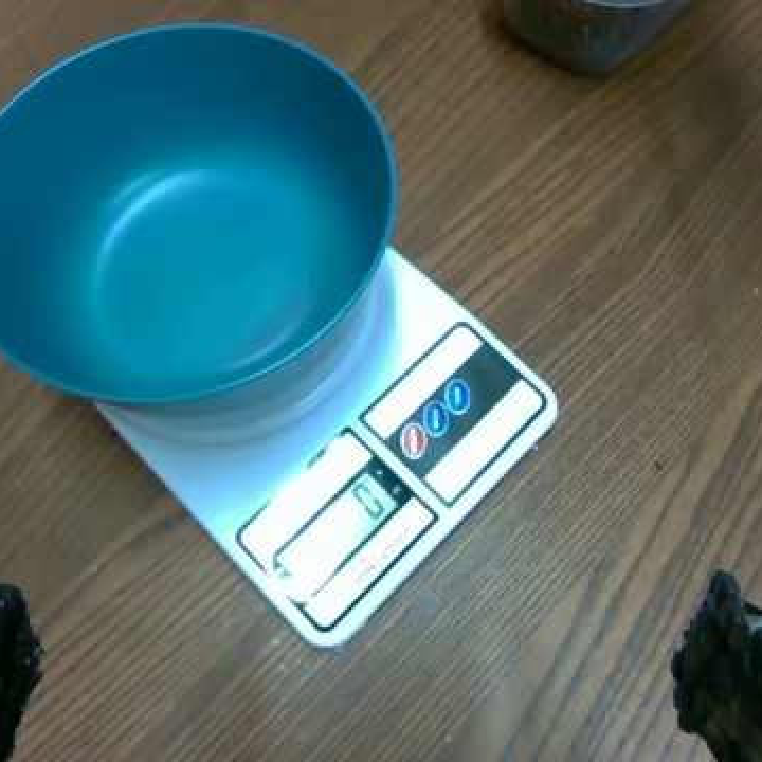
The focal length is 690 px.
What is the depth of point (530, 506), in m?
0.306
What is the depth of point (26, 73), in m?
0.417
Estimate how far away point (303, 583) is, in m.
0.282
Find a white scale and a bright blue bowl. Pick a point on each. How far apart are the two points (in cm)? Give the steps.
White scale: pixel (329, 477), depth ≈ 29.6 cm
Bright blue bowl: pixel (172, 212), depth ≈ 32.4 cm
Gap in the image plane ≈ 14.3 cm
Depth gap = 32.4 − 29.6 = 2.8 cm
Total distance = √(gap in the image plane² + depth gap²) = √(14.3² + 2.8²) = 14.6 cm
